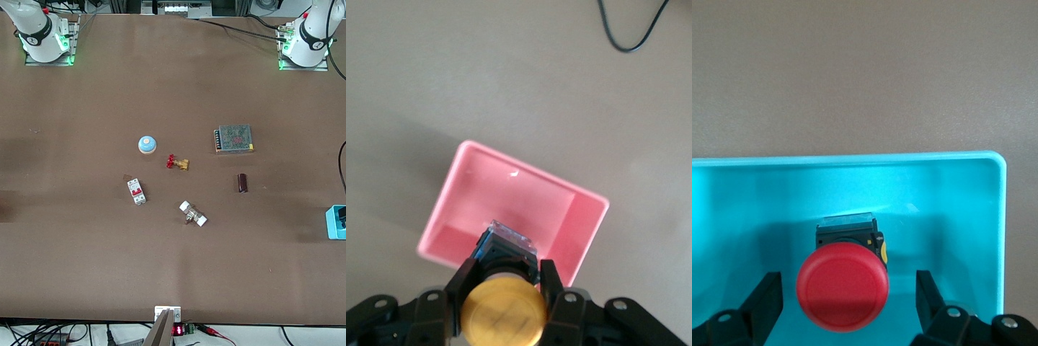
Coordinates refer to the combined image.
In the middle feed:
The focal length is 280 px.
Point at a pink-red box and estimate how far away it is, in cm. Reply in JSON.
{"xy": [513, 195], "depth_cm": 31.3}
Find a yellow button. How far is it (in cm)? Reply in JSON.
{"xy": [504, 311], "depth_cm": 12.1}
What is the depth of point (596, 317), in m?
0.11
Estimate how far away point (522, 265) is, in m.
0.15
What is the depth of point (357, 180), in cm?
28.9
